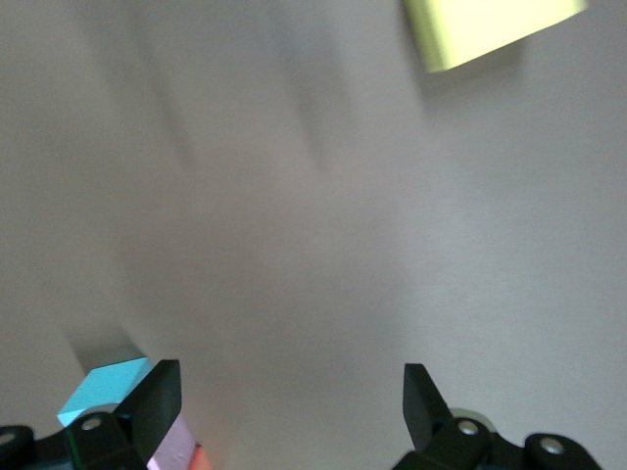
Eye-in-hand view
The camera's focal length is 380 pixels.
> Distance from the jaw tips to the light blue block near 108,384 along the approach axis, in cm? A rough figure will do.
17 cm
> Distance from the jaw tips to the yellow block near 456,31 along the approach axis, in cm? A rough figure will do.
4 cm
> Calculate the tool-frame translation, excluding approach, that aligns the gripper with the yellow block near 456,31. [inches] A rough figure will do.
3 in right, 6 in up
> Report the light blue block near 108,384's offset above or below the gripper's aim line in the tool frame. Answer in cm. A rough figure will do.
9 cm down
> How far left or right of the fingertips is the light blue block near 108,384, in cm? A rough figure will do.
18 cm left
